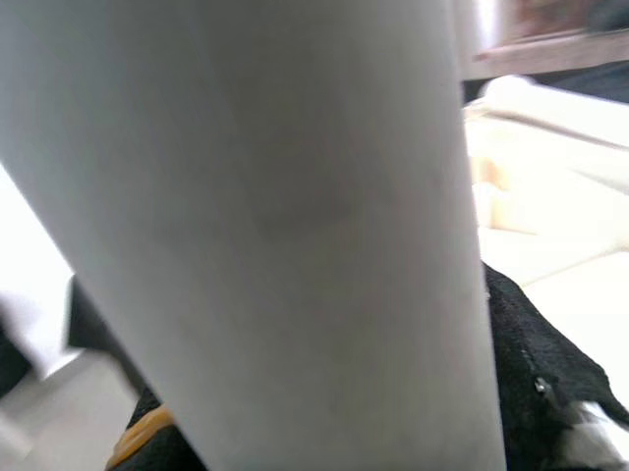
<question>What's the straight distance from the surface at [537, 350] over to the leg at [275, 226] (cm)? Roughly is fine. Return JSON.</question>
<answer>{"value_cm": 5}</answer>
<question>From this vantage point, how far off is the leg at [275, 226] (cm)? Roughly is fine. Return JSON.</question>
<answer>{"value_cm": 5}</answer>
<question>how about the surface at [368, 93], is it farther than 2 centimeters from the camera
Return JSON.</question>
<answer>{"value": true}</answer>
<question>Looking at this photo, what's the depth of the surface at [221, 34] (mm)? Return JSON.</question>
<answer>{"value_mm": 41}</answer>
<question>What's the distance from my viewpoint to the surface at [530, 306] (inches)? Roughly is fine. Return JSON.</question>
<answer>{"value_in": 3}</answer>
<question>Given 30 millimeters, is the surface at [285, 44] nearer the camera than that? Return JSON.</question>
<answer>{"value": false}</answer>
